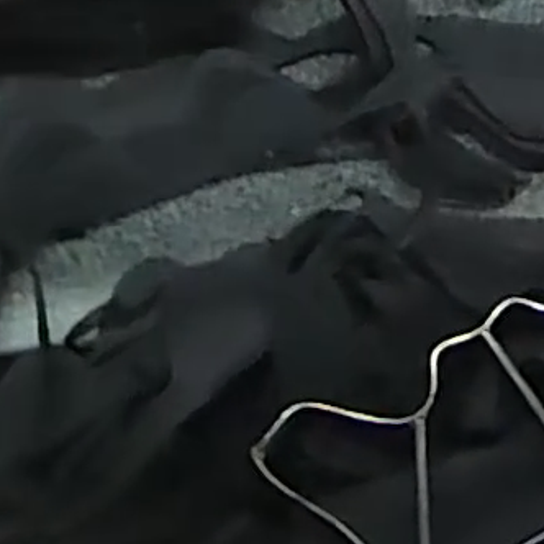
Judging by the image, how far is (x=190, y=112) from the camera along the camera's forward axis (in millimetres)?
571

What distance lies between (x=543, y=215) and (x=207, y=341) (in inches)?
7.74

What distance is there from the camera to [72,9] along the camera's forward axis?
1.855 feet

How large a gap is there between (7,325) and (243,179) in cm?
15.3

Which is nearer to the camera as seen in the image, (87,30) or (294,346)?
(294,346)

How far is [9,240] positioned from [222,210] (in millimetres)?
118

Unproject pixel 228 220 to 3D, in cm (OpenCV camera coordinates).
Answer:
(-2.4, -2.9, 56.1)

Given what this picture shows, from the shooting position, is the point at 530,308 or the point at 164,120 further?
the point at 164,120

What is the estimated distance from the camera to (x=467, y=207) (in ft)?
1.780

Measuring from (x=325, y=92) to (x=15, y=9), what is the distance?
0.174 metres

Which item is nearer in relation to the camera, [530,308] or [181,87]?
[530,308]

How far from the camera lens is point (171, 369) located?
1.692 feet

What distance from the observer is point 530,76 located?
0.543 metres

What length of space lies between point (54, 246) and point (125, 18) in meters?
0.135

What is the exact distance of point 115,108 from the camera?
57.4 centimetres

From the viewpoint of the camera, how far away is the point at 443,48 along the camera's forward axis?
22.21 inches

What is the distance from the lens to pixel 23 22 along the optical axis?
1.857ft

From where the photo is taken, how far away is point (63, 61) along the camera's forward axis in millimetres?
587

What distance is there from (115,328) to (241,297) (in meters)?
0.074

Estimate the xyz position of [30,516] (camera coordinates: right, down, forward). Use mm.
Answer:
(-124, 126, 514)

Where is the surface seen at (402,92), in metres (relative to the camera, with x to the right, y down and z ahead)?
(0.067, -0.092, 0.514)
